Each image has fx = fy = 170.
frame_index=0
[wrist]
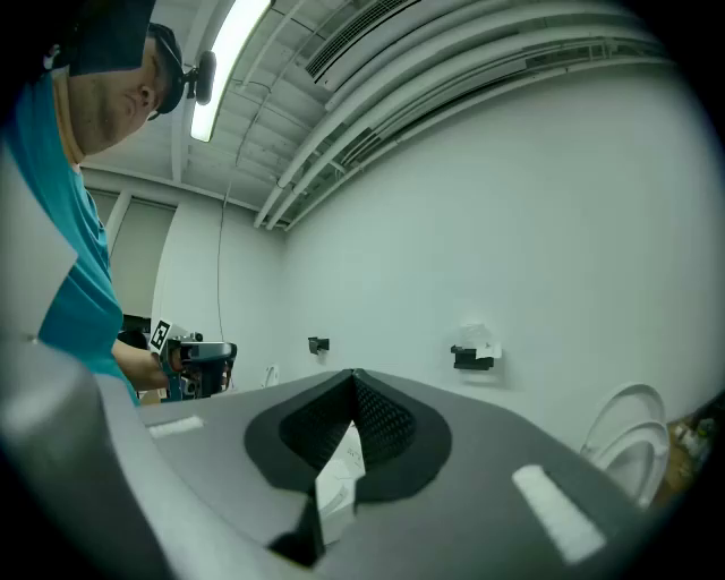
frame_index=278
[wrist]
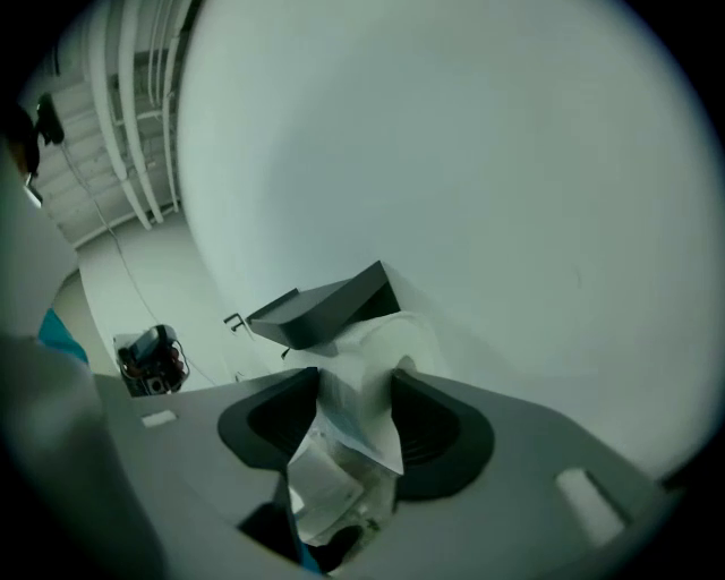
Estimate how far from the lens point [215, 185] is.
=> about 0.33 meters
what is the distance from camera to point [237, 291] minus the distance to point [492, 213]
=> about 0.55 meters
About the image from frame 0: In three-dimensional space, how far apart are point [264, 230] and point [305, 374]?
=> about 2.00 meters
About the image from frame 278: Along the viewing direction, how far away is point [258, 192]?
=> about 0.22 meters
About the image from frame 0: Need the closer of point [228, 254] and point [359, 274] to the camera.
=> point [359, 274]
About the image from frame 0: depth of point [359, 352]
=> about 1.10 meters
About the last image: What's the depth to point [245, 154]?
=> about 0.20 meters
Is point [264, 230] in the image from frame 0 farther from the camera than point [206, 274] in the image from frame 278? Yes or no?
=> yes
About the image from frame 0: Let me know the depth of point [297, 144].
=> about 1.39 meters
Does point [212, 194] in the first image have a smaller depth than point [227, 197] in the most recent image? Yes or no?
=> no
